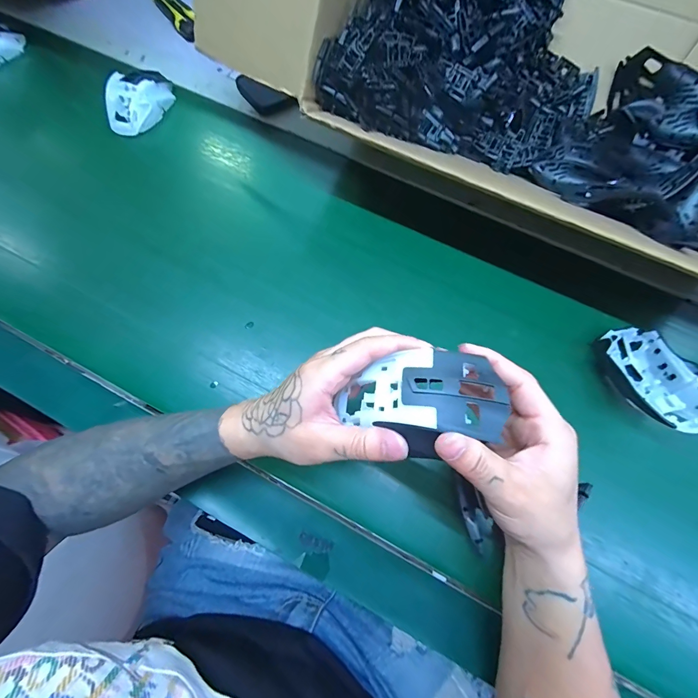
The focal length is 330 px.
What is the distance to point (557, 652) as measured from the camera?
211 millimetres

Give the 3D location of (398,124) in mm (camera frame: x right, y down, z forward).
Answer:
(50, -227, 337)

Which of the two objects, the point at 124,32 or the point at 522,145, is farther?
the point at 124,32

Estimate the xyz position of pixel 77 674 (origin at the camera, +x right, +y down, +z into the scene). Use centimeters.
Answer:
(-15.8, 19.0, 19.4)

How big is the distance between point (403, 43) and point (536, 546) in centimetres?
44.1

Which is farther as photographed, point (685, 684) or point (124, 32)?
point (124, 32)

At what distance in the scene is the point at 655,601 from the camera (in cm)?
29.5

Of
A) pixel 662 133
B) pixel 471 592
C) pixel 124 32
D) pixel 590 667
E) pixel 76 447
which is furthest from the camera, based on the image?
pixel 124 32

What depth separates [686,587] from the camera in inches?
11.79

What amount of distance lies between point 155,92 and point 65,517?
0.523 meters

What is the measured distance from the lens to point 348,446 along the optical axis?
0.207 m

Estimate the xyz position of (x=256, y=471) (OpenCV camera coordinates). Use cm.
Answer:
(-9.1, 12.1, 32.7)

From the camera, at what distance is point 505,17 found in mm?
345

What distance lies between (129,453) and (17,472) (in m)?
0.083

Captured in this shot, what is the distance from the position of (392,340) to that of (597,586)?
0.997ft

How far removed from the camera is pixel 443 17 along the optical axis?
0.333m

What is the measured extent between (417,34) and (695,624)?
1.996 feet

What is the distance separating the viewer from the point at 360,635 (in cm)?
39.1

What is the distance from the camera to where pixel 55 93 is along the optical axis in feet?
1.900

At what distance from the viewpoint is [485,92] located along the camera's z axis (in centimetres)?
37.1

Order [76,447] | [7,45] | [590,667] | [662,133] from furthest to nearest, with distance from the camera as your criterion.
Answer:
[7,45] > [662,133] > [76,447] > [590,667]

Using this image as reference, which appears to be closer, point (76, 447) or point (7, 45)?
point (76, 447)

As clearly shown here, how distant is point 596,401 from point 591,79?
36.3cm
